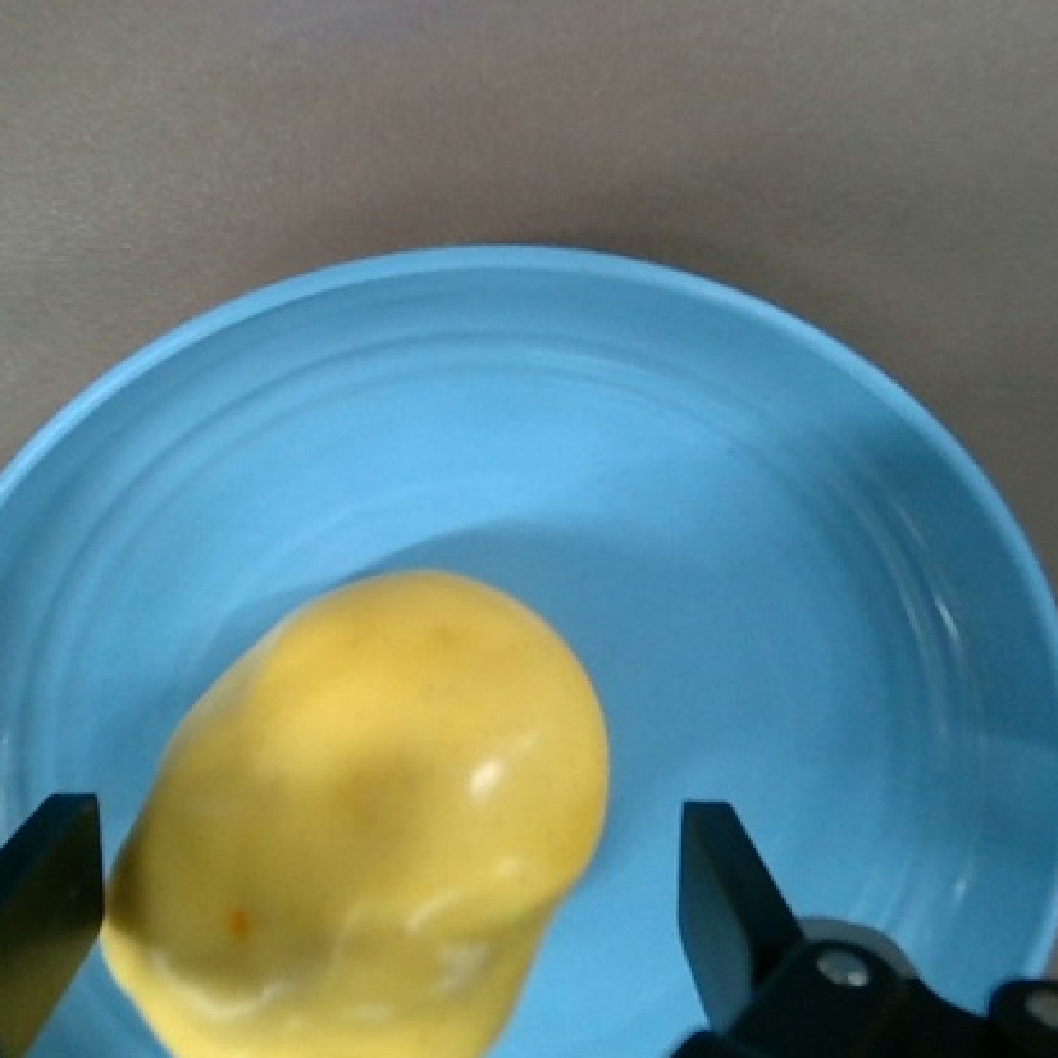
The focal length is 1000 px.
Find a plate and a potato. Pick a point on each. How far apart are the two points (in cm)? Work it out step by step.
Plate: at (664, 485), depth ≈ 17.6 cm
Potato: at (370, 818), depth ≈ 13.8 cm
Gap across the image ≈ 6.7 cm
Depth gap = 17.6 - 13.8 = 3.8 cm
Distance = √(gap across the image² + depth gap²) = √(6.7² + 3.8²) = 7.7 cm
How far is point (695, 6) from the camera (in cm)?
16.6
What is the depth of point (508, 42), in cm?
16.6
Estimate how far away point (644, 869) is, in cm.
19.2
